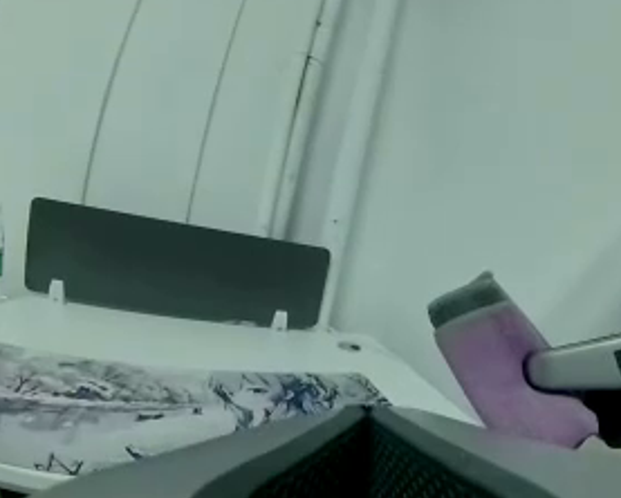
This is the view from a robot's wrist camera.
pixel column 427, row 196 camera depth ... 90.1 centimetres
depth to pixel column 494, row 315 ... 21.0 centimetres
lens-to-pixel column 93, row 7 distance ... 80.2 centimetres
